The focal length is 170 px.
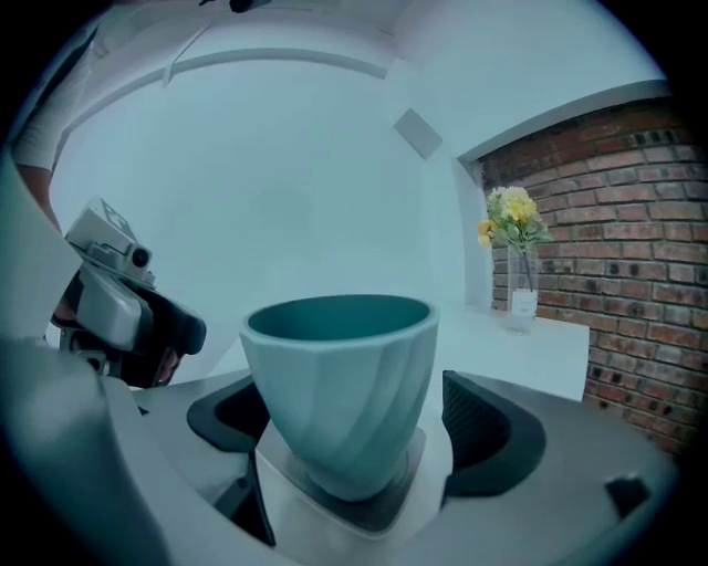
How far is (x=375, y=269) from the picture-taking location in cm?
62.1

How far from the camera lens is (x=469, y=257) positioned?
1.958 feet

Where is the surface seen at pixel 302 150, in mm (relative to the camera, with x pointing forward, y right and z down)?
(498, -191, -491)

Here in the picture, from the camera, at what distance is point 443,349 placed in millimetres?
274

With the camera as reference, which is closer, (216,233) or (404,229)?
(216,233)

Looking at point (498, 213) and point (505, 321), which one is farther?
point (505, 321)

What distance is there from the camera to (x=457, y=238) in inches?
23.68

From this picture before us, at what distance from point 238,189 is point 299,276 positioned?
361 mm

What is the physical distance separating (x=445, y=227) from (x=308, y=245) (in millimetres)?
564

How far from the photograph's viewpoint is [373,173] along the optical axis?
0.60 metres

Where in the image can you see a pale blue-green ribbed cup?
(337, 377)

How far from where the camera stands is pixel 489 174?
553mm

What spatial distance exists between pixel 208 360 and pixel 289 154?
2.540 feet

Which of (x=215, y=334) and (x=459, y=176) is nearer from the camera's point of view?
(x=215, y=334)

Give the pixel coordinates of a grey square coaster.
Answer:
(377, 503)

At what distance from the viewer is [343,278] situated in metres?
0.58

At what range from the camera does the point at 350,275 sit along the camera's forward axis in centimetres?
58.9

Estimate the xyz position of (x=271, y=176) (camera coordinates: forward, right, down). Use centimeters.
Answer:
(47.1, -28.1, -36.9)

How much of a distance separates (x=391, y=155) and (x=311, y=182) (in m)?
0.39
